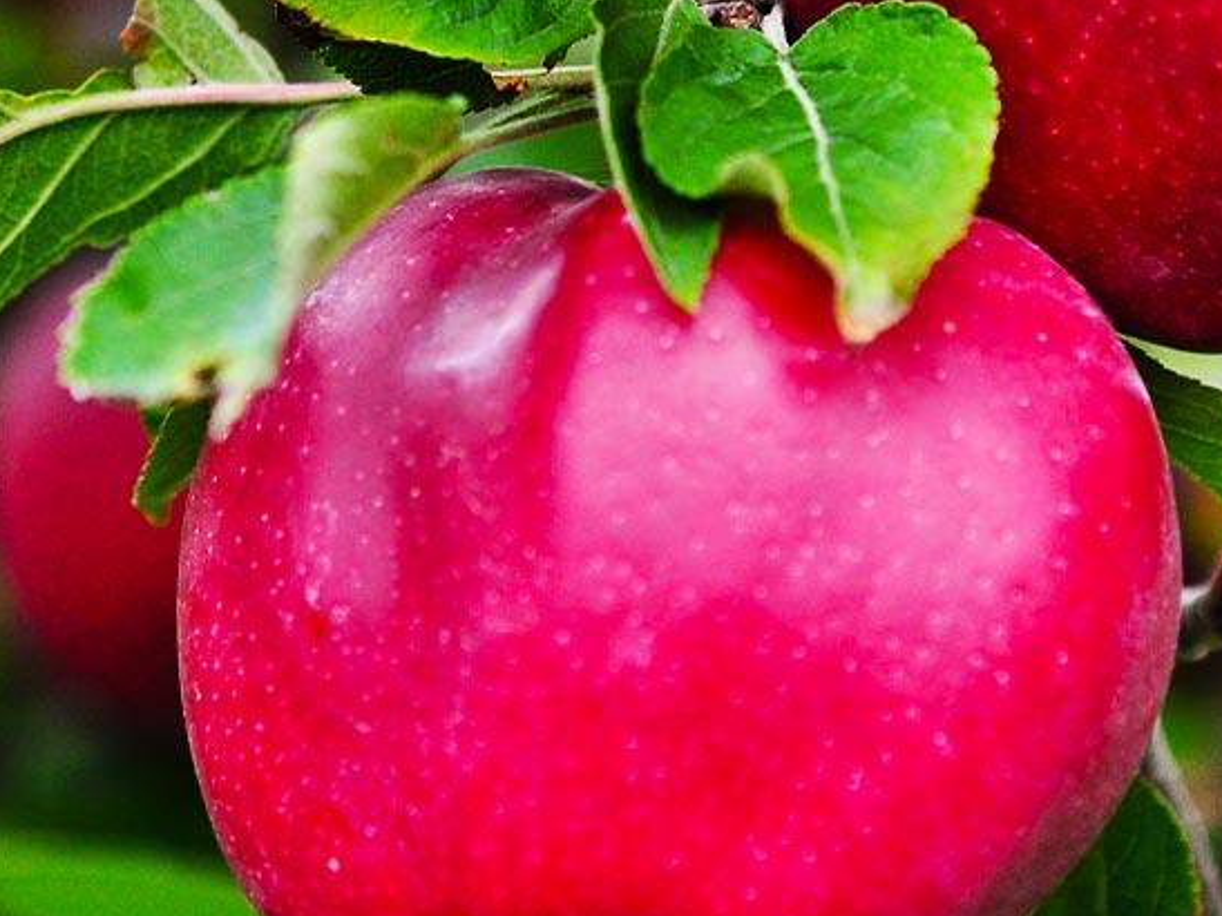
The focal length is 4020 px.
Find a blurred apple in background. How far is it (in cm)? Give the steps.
Pixel: (74, 517)
Edge pixels: (16, 311), (137, 713)
Apparent span = sqrt((137 - 16)^2 + (713 - 311)^2) = 420 px
Actual span: about 6.7 cm
Depth = focal length * actual span / apparent span = 4020 * 6.7 / 420 = 64.1 cm
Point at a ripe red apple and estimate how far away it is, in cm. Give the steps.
Pixel: (669, 653)
Edge pixels: (193, 740), (1171, 546)
Apparent span = sqrt((1171 - 193)^2 + (740 - 546)^2) = 997 px
Actual span: about 7.7 cm
Depth = focal length * actual span / apparent span = 4020 * 7.7 / 997 = 31.0 cm
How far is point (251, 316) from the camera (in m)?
0.285
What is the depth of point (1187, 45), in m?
0.330
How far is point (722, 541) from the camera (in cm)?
30.3
